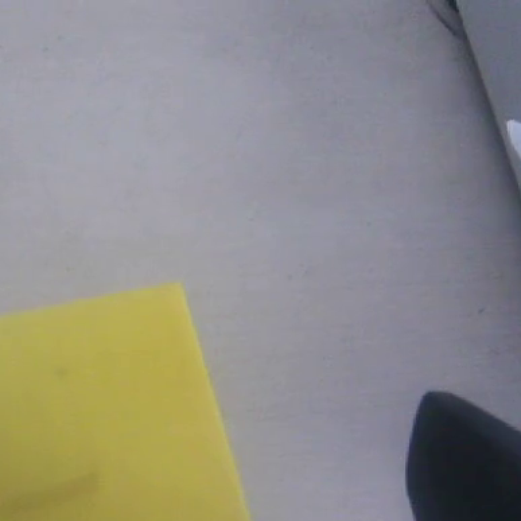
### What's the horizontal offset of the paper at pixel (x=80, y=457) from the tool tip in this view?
19 millimetres to the left or so.

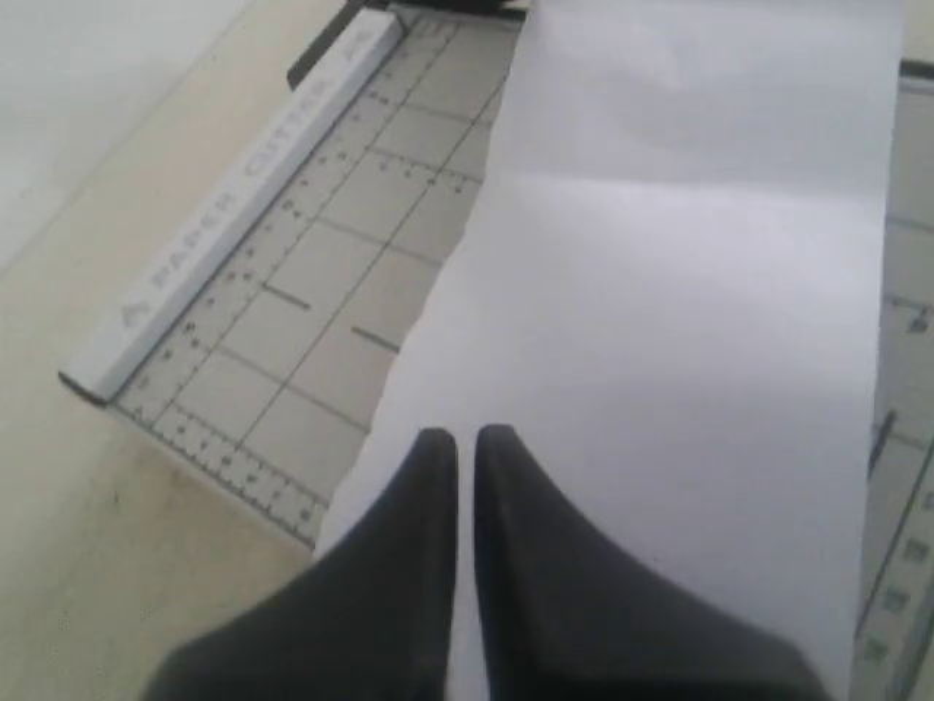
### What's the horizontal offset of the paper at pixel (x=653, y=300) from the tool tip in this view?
50 millimetres to the right or so.

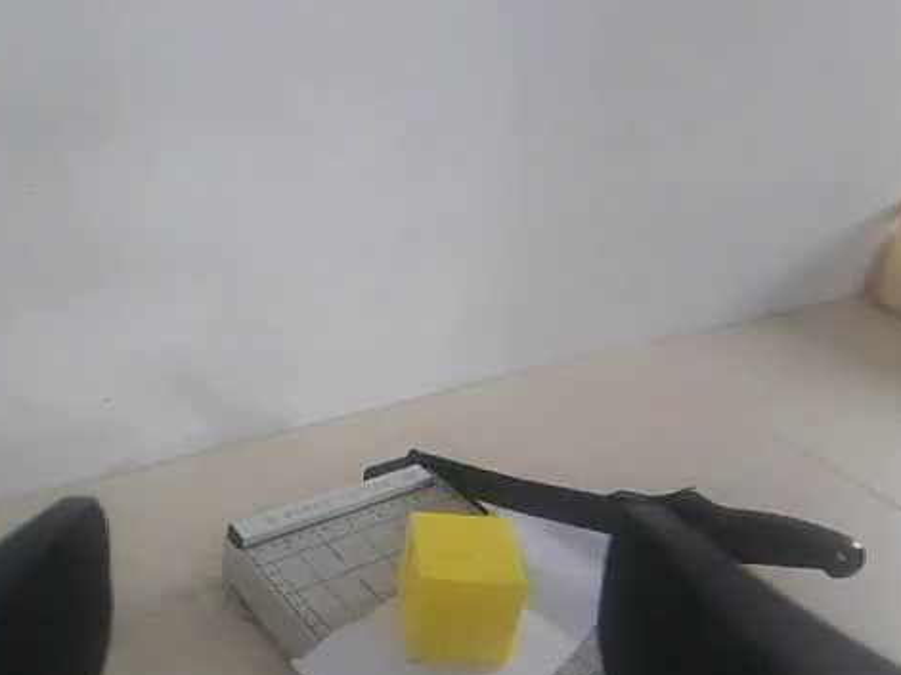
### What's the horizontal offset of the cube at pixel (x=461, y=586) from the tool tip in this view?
61 millimetres to the right or so.

